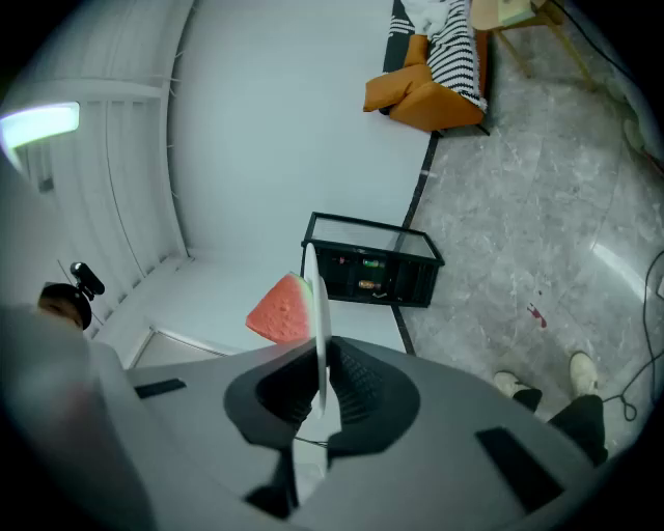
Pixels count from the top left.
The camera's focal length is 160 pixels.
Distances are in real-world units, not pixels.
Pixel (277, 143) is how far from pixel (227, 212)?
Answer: About 86.3 centimetres.
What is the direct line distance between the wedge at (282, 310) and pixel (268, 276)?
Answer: About 179.6 centimetres.
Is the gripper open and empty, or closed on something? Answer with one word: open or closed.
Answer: Closed
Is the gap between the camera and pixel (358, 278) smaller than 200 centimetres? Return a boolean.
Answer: True
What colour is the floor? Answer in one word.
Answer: Grey
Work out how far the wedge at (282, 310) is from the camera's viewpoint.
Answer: About 13.4 centimetres.
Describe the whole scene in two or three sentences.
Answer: A gripper with black fingers holds the edge of a white plate, with a piece of watermelon next to it. Behind it is a room with white walls, a marbled grey floor, a black cabinet with shelves and an orange-brown sofa with a striped black and white cover. A person's shoes and part of another person's head in a dark cap are also visible.
